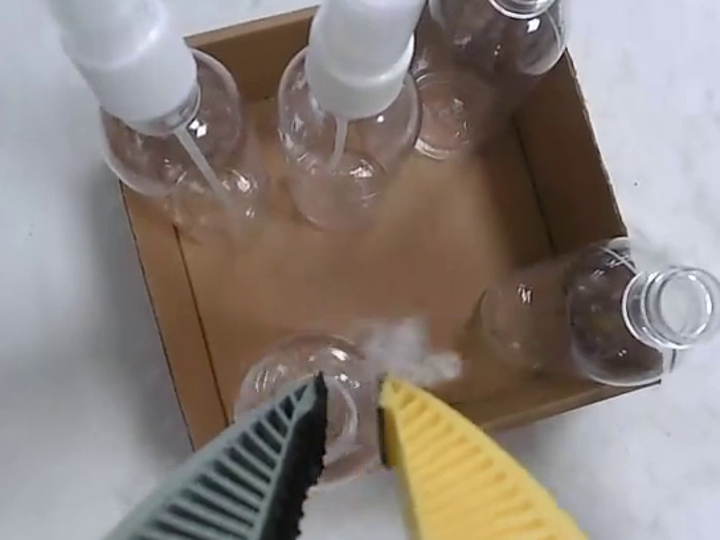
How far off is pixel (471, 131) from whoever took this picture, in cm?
23.9 centimeters.

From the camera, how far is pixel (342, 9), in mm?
112 millimeters.

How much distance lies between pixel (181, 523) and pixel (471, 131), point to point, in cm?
19.2 centimeters.

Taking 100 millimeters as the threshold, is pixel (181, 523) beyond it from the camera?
No.

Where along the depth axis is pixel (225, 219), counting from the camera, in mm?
210 millimeters.

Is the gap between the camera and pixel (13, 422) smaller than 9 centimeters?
No.

